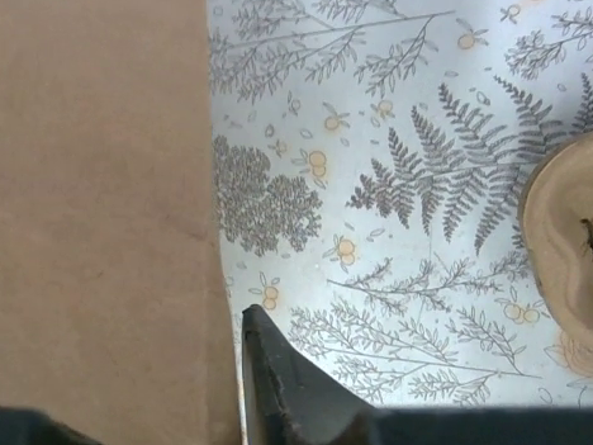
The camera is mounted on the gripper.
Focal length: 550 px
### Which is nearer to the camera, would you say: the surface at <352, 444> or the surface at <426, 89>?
The surface at <352, 444>.

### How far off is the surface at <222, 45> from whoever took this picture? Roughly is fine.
Looks like 37 cm.

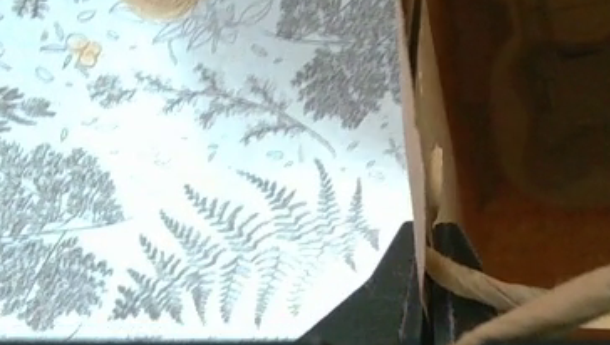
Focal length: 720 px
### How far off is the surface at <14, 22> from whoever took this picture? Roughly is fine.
Looks like 38 cm.

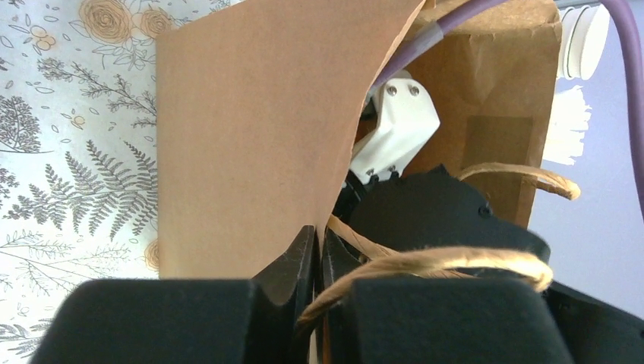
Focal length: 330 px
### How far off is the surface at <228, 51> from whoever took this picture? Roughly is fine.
Looks like 19 cm.

